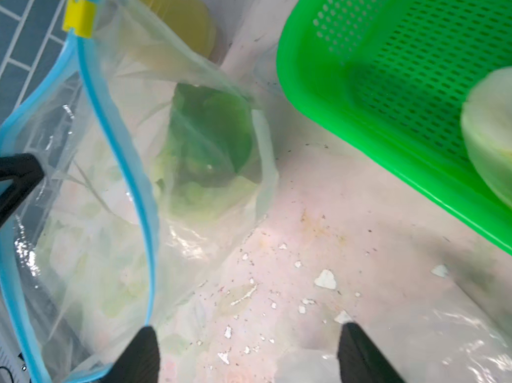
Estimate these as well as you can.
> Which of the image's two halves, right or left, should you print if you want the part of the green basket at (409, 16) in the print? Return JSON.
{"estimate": "right"}
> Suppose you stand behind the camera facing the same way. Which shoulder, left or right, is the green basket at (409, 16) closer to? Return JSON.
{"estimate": "right"}
